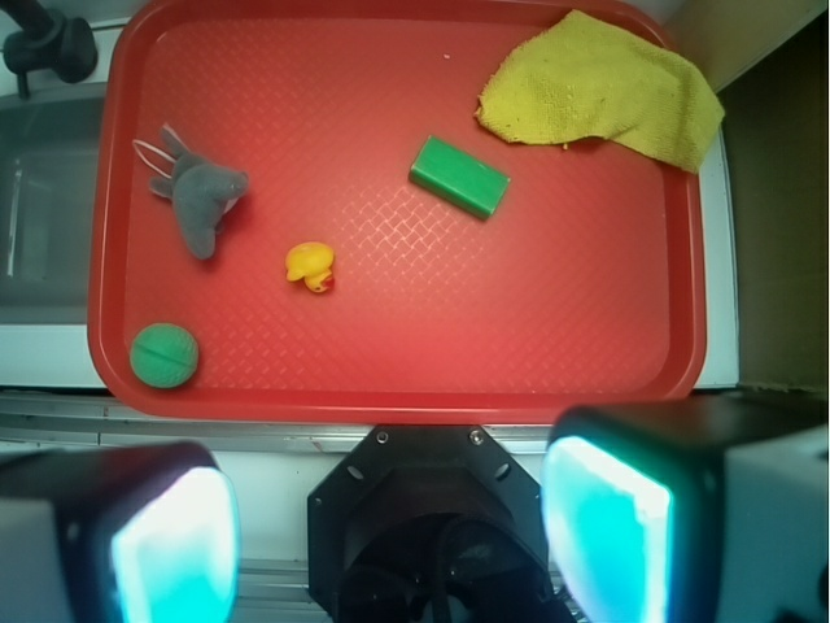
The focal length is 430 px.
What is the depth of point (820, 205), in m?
0.236
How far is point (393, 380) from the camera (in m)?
0.281
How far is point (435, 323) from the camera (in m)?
0.283
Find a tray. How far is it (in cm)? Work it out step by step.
Position in the image: (519, 313)
Edges: (95, 212), (699, 212)
Size in pixels = 699 - 95 = 604 px
True size ~ 40.6 cm
Distance from the camera = focal length * true size / size in pixels = 430 * 40.6 / 604 = 28.9 cm
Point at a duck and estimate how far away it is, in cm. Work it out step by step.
Position in the image: (313, 266)
Edges: (309, 242), (309, 290)
Size in pixels = 290 - 242 = 48 px
True size ~ 2.9 cm
Distance from the camera = focal length * true size / size in pixels = 430 * 2.9 / 48 = 26.0 cm
